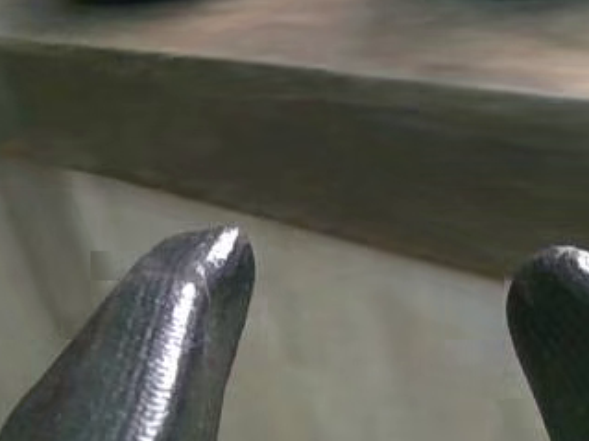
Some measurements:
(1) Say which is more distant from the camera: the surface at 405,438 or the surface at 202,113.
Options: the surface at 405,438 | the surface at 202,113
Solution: the surface at 405,438
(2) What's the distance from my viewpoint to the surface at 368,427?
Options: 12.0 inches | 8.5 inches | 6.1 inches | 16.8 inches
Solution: 16.8 inches
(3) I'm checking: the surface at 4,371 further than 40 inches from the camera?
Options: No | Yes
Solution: No
